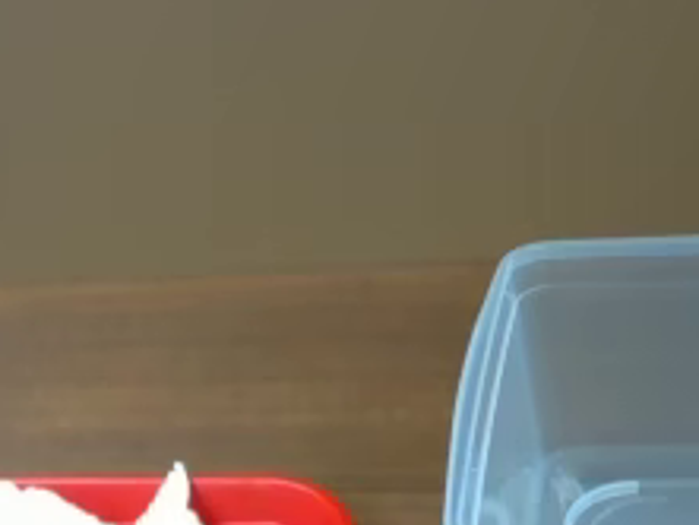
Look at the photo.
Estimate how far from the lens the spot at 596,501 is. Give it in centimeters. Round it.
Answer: 39 cm
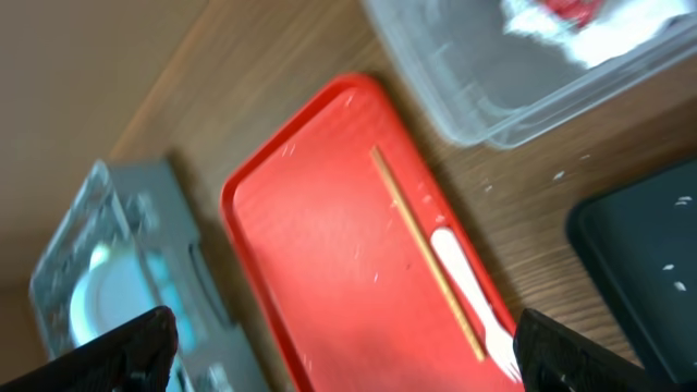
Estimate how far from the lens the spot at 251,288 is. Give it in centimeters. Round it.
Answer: 52 cm
